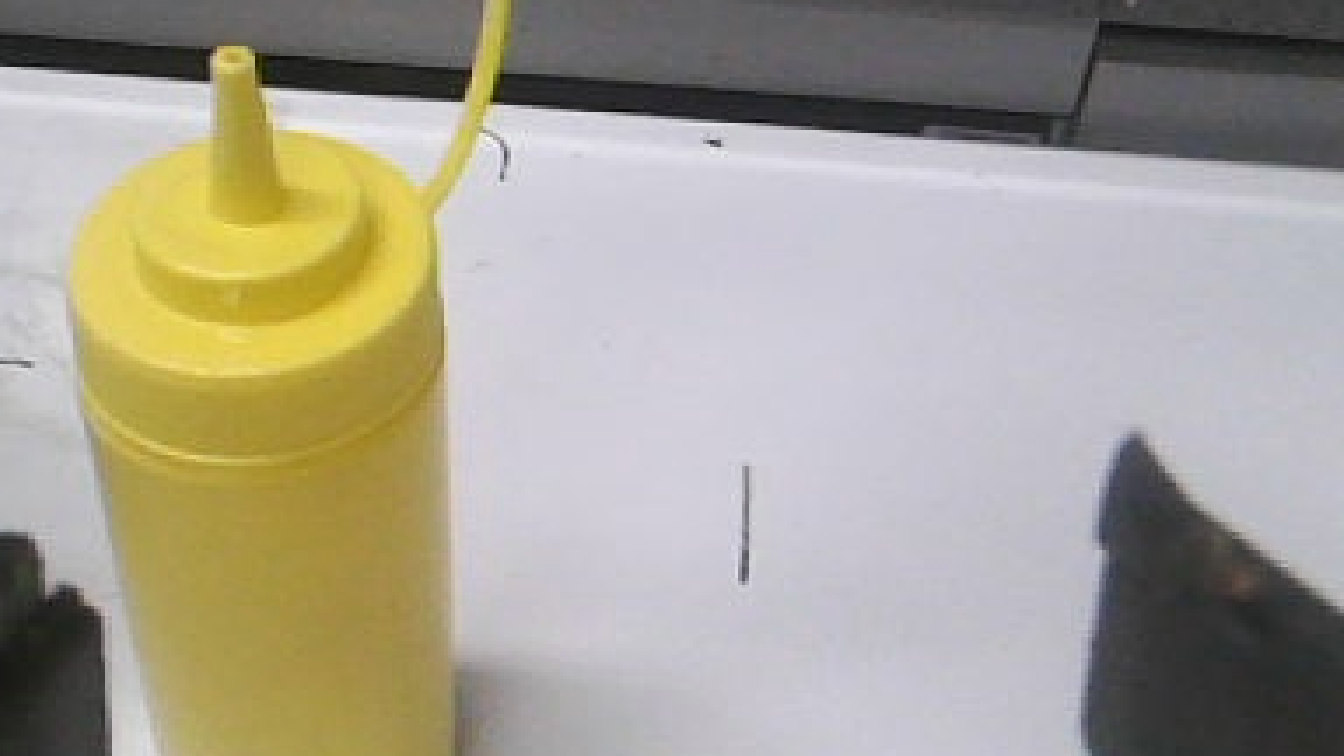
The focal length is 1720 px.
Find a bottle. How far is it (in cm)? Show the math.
Position in the image: (253, 274)
Edge pixels: (73, 312), (442, 350)
Size in pixels = sqrt((442 - 73)^2 + (350 - 312)^2) = 371 px
Physical size ≈ 6.0 cm
Distance = focal length * physical size / size in pixels = 1720 * 6.0 / 371 = 27.8 cm
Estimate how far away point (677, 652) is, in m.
0.412
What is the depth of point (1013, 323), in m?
0.499
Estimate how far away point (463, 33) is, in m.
0.561
